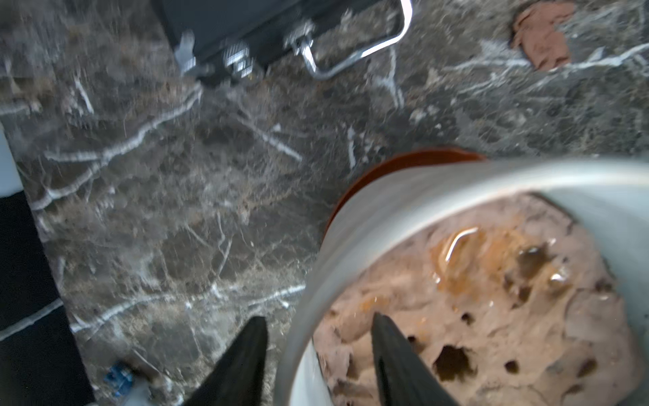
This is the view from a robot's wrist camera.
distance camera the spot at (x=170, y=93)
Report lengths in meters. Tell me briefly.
Looks like 0.255 meters.
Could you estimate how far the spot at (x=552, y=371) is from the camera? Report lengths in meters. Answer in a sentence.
That's 0.123 meters.
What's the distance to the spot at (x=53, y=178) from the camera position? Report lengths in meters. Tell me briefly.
Around 0.288 meters.
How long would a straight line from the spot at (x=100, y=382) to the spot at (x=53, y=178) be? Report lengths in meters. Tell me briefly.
Straight line: 0.266 meters.
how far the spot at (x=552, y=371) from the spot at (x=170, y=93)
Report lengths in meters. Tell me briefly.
Around 0.377 meters.
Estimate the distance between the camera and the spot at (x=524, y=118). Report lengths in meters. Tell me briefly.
Depth: 0.212 meters.
